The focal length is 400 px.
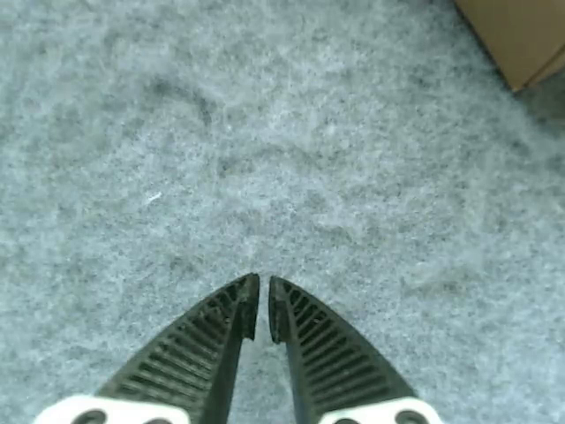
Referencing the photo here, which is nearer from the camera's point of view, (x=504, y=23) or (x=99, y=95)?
(x=504, y=23)

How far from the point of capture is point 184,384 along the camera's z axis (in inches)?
3.25

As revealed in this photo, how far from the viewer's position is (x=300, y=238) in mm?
140

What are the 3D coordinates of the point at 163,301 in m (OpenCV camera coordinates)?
(-0.046, 0.032, 0.141)

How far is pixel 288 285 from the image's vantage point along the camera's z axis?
121 millimetres

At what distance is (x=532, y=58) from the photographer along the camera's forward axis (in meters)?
0.124

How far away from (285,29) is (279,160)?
0.051 meters

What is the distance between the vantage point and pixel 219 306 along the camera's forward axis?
4.26 inches

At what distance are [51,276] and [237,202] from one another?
7.3 centimetres

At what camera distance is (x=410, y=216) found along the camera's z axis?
0.138m

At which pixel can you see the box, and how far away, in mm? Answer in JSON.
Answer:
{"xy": [521, 36], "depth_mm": 124}

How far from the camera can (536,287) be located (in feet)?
0.430

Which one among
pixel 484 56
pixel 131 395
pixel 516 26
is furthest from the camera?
pixel 484 56

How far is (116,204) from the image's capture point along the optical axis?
149mm

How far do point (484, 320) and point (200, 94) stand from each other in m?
0.128

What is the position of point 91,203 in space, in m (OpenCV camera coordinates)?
(-0.075, -0.003, 0.149)

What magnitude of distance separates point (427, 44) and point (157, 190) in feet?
0.371
